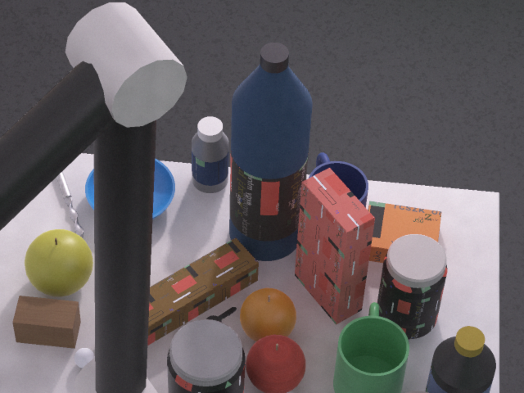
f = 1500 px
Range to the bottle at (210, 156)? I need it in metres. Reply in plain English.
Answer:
Estimated at 1.80 m.
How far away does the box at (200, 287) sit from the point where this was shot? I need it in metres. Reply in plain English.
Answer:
About 1.72 m from the camera.
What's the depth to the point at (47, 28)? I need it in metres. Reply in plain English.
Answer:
Estimated at 2.88 m.
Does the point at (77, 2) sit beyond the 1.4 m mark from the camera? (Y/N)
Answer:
Y.
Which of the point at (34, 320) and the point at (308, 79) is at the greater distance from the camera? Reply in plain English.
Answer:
I think the point at (308, 79).
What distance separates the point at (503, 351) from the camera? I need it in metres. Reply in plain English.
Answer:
That's 2.45 m.
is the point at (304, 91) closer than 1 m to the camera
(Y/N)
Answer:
N.
